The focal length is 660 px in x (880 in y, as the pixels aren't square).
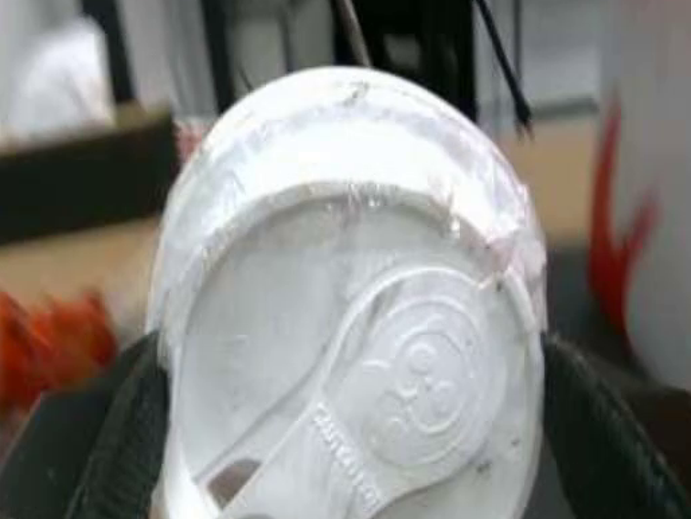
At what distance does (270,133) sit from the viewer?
0.399ft

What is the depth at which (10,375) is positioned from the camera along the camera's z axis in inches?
8.71

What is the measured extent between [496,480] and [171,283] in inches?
2.61

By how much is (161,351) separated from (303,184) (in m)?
0.034

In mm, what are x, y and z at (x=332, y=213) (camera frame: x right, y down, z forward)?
(-2, -6, 113)

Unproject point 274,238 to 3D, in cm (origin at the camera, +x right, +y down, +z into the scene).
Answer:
(-1.2, -0.2, 11.1)

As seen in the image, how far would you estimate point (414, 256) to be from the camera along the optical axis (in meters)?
0.113

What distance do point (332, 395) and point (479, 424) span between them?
27 mm

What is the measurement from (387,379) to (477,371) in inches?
0.62

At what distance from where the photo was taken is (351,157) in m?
0.115

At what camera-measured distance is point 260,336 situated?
114 millimetres

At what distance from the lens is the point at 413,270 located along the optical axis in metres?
0.113

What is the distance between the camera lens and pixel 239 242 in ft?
0.363

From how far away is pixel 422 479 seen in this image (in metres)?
0.119
